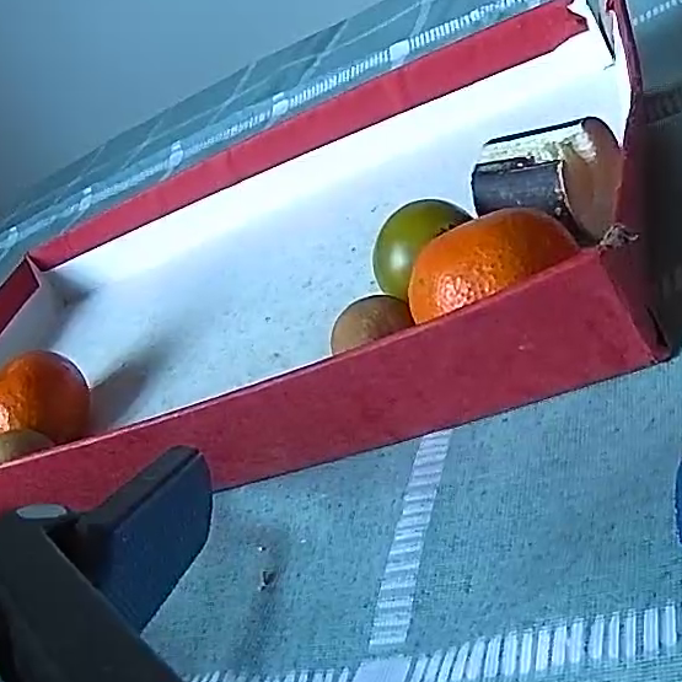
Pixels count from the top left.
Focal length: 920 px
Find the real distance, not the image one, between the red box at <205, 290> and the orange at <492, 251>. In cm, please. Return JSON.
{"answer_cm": 19.4}
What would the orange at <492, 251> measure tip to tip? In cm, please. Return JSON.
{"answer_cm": 3.9}
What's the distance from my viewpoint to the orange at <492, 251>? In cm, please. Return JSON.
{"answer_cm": 21.1}
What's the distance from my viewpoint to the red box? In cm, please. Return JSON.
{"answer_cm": 37.0}
